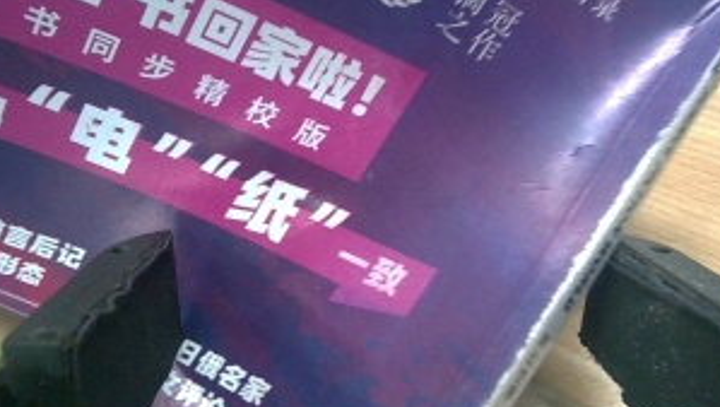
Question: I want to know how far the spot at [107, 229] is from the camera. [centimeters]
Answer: ~9.1 cm

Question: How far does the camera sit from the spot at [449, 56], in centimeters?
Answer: ~9.1 cm

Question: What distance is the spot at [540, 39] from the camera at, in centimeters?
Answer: ~8.9 cm

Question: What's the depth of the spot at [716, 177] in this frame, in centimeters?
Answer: ~14.1 cm

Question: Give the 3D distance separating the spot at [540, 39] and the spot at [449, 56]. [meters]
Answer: ~0.015 m

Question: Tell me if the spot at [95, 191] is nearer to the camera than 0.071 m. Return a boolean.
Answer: False

